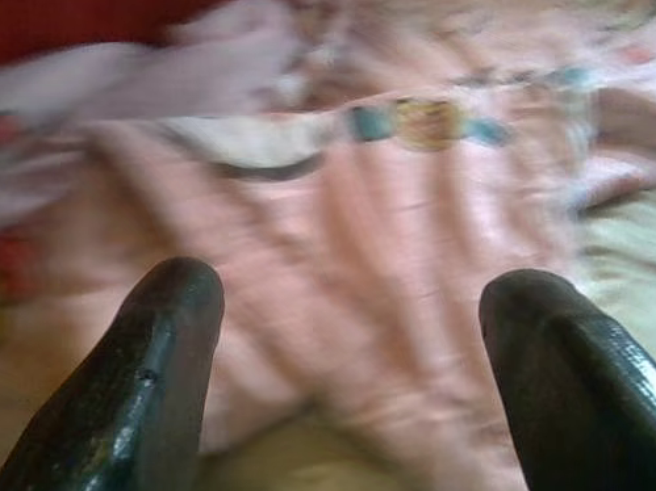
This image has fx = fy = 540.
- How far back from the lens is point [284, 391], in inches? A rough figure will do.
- 11 in
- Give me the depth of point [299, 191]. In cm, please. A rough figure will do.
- 35 cm
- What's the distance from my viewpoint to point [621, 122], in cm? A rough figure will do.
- 56 cm
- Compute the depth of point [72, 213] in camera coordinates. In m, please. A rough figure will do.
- 0.30 m
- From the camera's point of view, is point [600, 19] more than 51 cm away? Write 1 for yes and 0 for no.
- 1
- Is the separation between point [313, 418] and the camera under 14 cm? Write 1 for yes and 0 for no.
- 0
